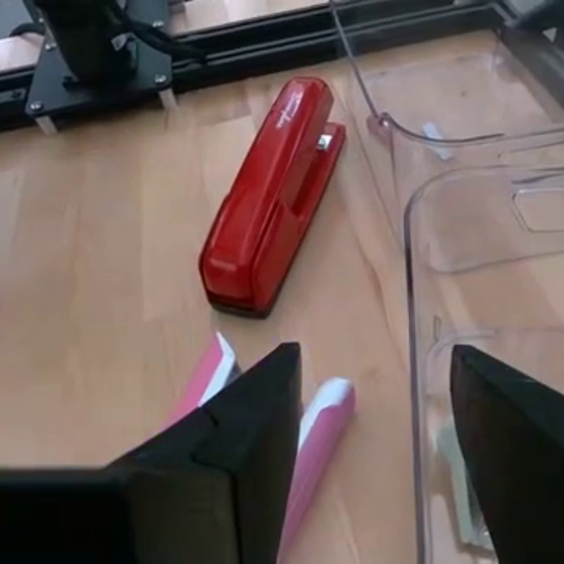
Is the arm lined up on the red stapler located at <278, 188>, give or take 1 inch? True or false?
False

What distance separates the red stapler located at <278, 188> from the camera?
Approx. 11.7 inches

